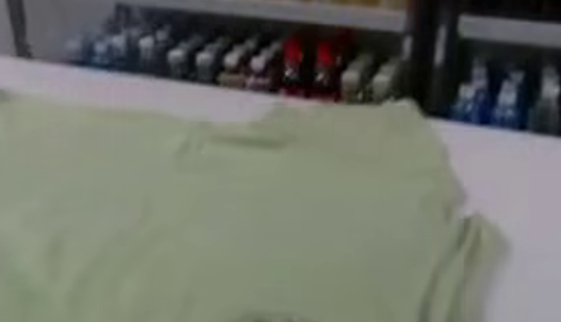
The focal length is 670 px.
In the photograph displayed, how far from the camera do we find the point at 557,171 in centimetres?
62.0

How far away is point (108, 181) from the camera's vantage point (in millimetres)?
603

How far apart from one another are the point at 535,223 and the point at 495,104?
37.49 inches

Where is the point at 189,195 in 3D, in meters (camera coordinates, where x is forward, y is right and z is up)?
(0.580, -0.079, -0.030)

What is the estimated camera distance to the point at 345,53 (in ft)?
5.192

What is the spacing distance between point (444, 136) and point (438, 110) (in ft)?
2.392

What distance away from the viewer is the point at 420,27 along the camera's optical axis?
130.3 centimetres

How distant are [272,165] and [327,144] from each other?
0.222 feet

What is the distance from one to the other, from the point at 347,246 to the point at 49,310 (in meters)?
0.220

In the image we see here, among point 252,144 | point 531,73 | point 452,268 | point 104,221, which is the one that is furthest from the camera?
point 531,73

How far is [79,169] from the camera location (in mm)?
623

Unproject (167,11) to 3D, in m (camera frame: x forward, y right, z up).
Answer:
(1.828, -0.304, 0.398)

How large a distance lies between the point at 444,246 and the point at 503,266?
45 millimetres

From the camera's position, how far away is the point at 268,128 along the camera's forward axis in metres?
0.683

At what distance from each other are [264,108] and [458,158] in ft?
0.728

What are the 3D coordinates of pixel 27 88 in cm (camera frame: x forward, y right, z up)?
(80.2, -30.1, 8.6)

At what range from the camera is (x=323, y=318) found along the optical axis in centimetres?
43.9

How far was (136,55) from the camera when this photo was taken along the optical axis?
65.73 inches

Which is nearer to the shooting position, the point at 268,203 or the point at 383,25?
the point at 268,203

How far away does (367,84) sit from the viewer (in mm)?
1526

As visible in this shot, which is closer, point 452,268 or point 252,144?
point 452,268

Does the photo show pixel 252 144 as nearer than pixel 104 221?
No

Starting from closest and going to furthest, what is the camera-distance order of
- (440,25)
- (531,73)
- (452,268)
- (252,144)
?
1. (452,268)
2. (252,144)
3. (440,25)
4. (531,73)
